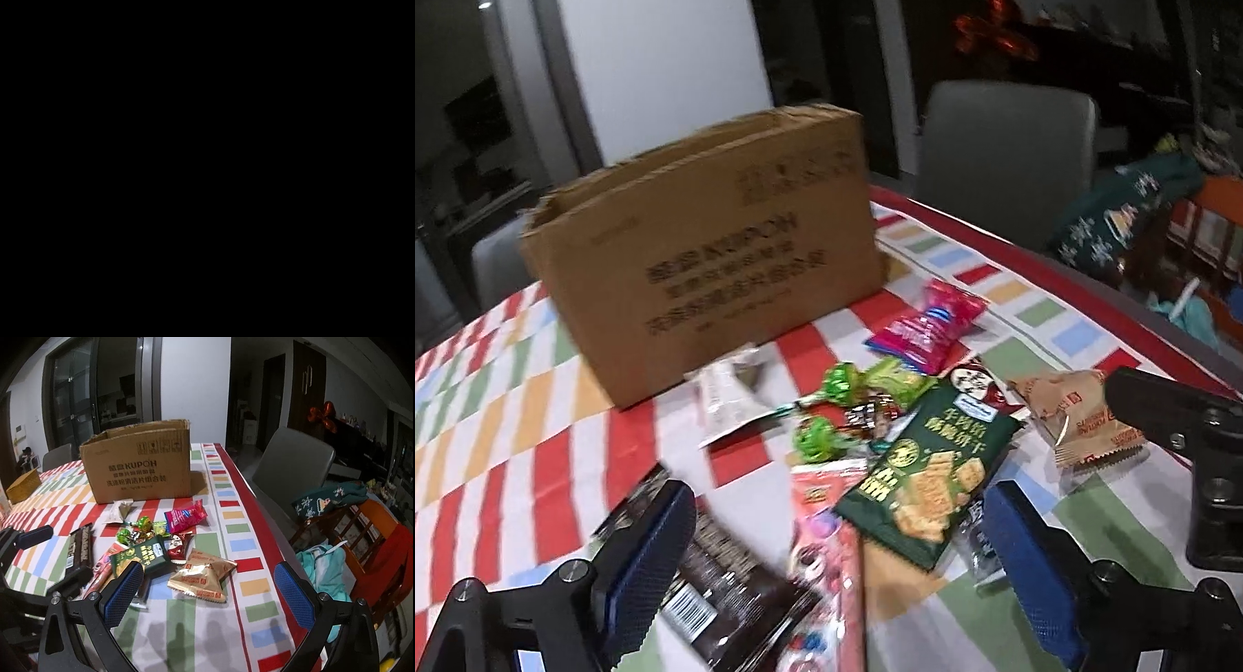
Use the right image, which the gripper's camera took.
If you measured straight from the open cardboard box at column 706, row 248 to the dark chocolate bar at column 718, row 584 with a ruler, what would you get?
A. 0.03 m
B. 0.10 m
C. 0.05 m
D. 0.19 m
D

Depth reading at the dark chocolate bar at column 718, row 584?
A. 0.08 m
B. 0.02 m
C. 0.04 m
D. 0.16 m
D

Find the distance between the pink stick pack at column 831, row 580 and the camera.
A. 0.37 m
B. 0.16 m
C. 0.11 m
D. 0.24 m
B

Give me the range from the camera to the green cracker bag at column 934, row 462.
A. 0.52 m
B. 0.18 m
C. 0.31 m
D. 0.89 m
B

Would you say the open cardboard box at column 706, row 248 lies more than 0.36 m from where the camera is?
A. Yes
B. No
B

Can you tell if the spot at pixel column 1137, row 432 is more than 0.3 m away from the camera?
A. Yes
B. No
B

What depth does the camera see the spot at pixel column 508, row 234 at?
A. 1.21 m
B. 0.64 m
B

